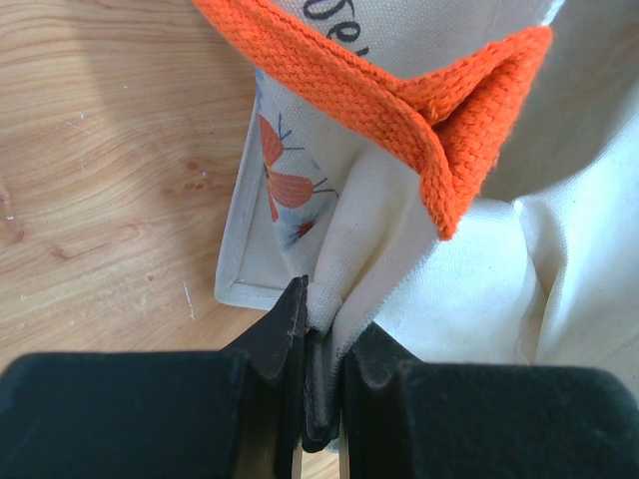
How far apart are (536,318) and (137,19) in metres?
0.23

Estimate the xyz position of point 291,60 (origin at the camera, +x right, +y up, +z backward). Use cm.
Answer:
(-0.7, 3.6, -7.6)

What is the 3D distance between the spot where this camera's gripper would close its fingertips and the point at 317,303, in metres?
0.05

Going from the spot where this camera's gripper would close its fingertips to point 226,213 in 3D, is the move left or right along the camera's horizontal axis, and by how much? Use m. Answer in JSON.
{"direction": "left", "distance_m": 0.054}

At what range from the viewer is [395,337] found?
0.15 m

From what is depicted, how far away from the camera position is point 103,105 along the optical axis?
19.1 cm

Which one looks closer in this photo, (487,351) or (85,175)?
(487,351)

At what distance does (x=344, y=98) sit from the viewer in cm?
7.0

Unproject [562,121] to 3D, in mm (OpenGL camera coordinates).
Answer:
(97, 50, -158)

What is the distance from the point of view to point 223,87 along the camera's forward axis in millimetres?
209

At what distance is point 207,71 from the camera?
0.676 feet

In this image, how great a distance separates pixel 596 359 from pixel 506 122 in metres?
0.12

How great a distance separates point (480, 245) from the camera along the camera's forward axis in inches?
5.59

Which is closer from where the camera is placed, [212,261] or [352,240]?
[352,240]

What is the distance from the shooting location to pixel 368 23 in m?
0.09

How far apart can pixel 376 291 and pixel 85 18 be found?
0.20 m

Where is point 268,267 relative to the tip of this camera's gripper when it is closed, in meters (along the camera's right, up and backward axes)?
(-0.031, 0.005, -0.066)

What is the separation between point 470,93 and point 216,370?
5.9 centimetres

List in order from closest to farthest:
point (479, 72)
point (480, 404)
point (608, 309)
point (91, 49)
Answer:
1. point (480, 404)
2. point (479, 72)
3. point (608, 309)
4. point (91, 49)

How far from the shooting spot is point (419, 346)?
15.5 cm

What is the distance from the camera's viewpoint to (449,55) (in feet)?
0.28

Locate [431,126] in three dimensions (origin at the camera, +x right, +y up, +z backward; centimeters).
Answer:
(1.8, 2.0, -6.8)

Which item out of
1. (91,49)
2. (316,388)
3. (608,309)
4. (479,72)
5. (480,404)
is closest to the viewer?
(480,404)

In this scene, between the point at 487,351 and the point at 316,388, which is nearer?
the point at 316,388

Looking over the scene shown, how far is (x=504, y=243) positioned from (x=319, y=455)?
181 mm

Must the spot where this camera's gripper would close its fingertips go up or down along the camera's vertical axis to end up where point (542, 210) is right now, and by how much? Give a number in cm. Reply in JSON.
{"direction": "up", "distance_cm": 3.0}

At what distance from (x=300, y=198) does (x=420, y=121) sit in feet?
0.21
